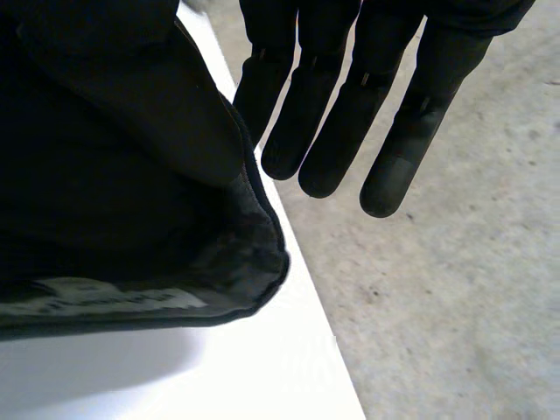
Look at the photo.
the point at x=391, y=398 camera distance (centimetres) ... 43
the point at x=65, y=403 camera distance (centimetres) ... 13
the point at x=266, y=309 camera distance (centimetres) ... 32
the point at x=353, y=121 camera distance (centimetres) ... 14
